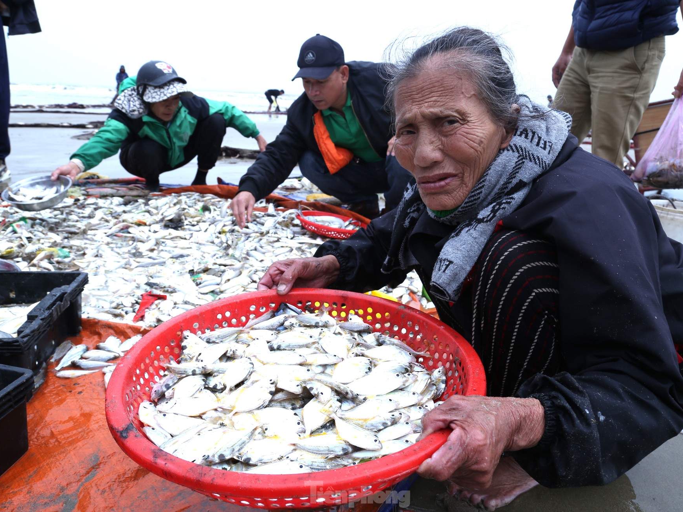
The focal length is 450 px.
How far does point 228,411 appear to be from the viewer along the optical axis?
148 centimetres

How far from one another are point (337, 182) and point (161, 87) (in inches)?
75.6

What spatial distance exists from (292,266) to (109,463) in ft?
3.17

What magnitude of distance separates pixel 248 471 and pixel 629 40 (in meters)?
3.49

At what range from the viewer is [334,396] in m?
1.49

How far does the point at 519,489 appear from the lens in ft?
4.96

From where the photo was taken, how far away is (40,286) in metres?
2.44

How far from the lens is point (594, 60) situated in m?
3.24

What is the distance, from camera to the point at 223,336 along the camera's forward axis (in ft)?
5.95

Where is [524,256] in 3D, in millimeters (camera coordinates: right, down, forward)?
(530, 0, 1294)

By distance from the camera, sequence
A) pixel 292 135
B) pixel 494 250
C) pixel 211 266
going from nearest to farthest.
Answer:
1. pixel 494 250
2. pixel 211 266
3. pixel 292 135

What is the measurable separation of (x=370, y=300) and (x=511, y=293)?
2.44 ft

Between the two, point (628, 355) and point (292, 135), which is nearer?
point (628, 355)

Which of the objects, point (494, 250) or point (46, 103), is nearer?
point (494, 250)

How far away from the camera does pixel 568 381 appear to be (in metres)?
1.12

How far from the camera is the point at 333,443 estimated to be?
4.16 ft

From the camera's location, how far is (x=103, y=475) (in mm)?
1552

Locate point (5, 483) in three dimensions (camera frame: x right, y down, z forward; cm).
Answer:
(-109, 74, 151)

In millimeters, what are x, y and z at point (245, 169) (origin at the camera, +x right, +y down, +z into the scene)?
(-1536, -1385, 7313)

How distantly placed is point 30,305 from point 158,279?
792 millimetres

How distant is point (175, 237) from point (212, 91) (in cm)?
4907

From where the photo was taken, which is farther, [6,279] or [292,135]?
[292,135]

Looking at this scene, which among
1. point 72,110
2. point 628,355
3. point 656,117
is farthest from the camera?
point 72,110
